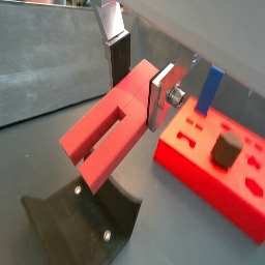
**Question:** How far away from the viewer does the peg at (228, 148) sit? Round it.
**Answer:** 0.30 m

**Question:** How far away from the viewer does the block at (212, 88) sit? Round it.
**Answer:** 0.41 m

**Question:** How far away from the viewer does pixel (130, 147) sit? Round it.
**Answer:** 0.13 m

**Question:** How far away from the viewer does pixel (190, 117) sit? Round it.
**Answer:** 0.42 m

**Question:** How far away from the viewer does pixel (263, 187) sit? Round it.
**Answer:** 0.31 m

**Question:** How far away from the viewer does pixel (65, 138) sit? Round it.
**Answer:** 0.12 m

**Question:** Need the closer of pixel (83, 110) and pixel (74, 238) to the camera.
**Answer:** Pixel (74, 238)

**Question:** depth of pixel (27, 224)
Round it.
**Answer:** 0.23 m

